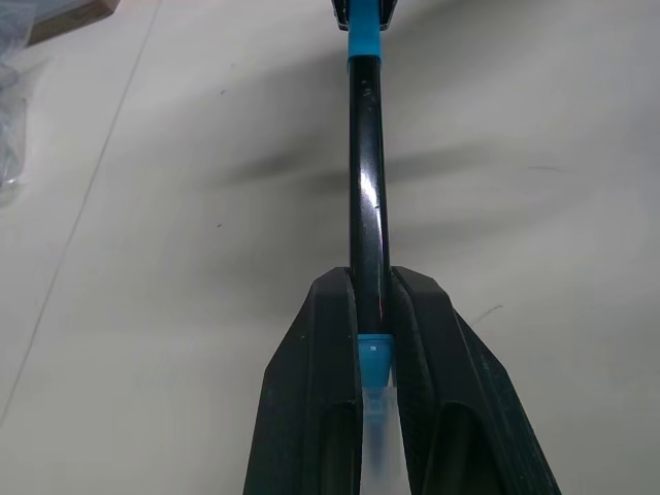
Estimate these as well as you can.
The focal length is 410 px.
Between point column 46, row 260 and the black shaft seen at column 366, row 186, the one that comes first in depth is the black shaft seen at column 366, row 186.
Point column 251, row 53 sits 0.286 metres from the camera.
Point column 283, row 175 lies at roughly 0.216 metres from the camera.
